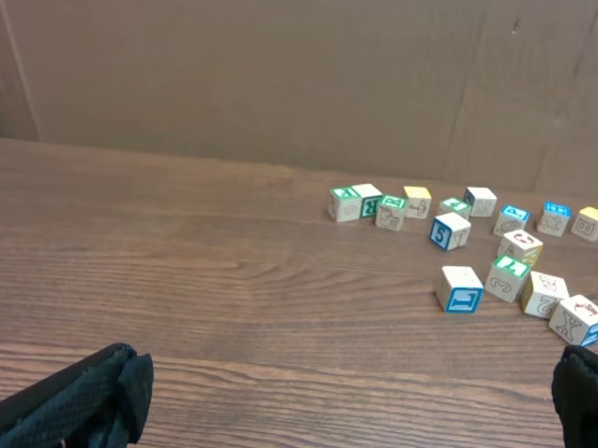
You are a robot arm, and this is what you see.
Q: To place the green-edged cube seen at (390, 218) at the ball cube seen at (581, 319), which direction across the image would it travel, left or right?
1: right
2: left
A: 1
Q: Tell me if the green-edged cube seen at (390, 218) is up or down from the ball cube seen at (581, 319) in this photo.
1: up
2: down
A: 1
